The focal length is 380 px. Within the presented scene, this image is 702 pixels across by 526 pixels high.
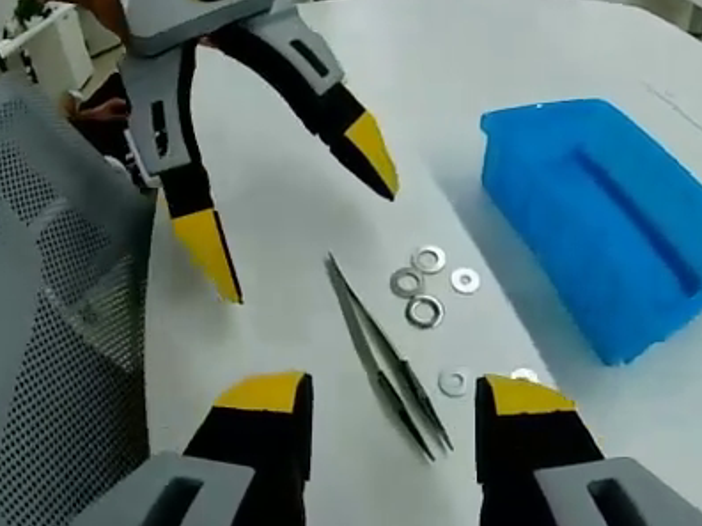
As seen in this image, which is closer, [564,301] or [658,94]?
[564,301]

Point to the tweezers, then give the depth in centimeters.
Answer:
(387, 363), 17.4 centimeters

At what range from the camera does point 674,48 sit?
0.45 metres

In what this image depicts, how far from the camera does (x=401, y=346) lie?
17.8 centimetres

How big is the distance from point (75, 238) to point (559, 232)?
289 mm

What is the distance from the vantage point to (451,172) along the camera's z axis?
0.25 meters

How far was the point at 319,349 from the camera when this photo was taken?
0.592 feet

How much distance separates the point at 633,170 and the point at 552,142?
0.217ft

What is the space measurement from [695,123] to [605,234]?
294mm

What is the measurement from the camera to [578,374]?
0.16 metres

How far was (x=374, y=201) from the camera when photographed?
0.24 metres

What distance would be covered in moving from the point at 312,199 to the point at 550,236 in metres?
0.15

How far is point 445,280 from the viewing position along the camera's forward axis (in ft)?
0.65

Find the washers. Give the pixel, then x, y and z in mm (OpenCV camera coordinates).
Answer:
(408, 282), at (31, 11, 201)

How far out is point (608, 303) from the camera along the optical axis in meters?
0.14

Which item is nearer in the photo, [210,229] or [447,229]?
[210,229]

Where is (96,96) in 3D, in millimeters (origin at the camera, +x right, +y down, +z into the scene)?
(-641, -370, 697)

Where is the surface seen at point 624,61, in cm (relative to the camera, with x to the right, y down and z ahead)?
(39.9, -28.7, 38.1)

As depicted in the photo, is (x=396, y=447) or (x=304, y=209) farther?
(x=304, y=209)
